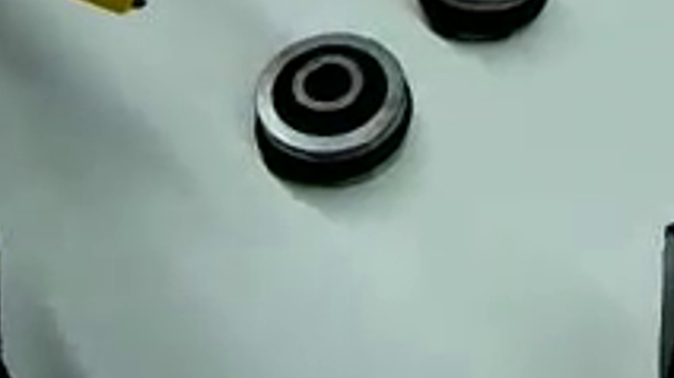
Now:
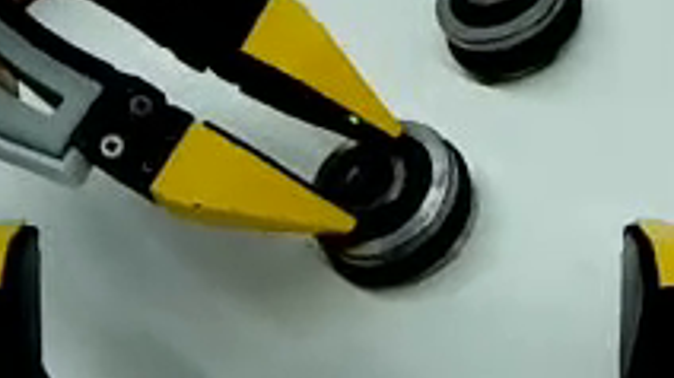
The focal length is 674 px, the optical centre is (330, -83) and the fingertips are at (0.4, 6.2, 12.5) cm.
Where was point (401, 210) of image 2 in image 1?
[346, 120]
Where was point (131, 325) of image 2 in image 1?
[30, 142]
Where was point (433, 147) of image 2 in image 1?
[391, 75]
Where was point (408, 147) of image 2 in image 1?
[370, 67]
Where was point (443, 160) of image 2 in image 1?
[397, 89]
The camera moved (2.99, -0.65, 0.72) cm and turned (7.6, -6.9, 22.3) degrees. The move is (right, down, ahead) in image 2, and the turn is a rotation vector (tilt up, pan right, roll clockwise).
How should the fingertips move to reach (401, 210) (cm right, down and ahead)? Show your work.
Same point in image 1: (346, 120)
Lens distortion: large, but it mostly cancels out here
Without the rotation = (346, 120) rotated by (-7.6, 6.9, -22.3) degrees = (528, 185)
Disparity in x = 528 - 401 = 127 px
Pixels from centre = 528 - 330 = 198 px
Depth = (focal length · move right - pixels from centre · move ahead) / disparity = (674 · 2.99 - 198 · 0.72) / 127 = (2015.26 - 142.56) / 127 = 1872.7 / 127 = 14.7 cm
Right of the camera ≈ 1.7 cm
Down from the camera ≈ 6.9 cm
Offset = (right, down, depth) - fingertips = (1.7, 6.9, 14.7) - (0.4, 6.2, 12.5) = (1.3, 0.7, 2.2) cm
Between the fingers? no
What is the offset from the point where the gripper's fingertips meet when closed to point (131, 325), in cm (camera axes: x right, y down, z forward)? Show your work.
Same point in image 1: (30, 142)
Lens distortion: too large to triangulate
Estimated depth ≈ 17.9 cm
Right of the camera ≈ -6.3 cm
Down from the camera ≈ 13.0 cm
Offset = (right, down, depth) - fingertips = (-6.3, 13.0, 17.9) - (0.4, 6.2, 12.5) = (-6.7, 6.8, 5.4) cm
Between the fingers? no
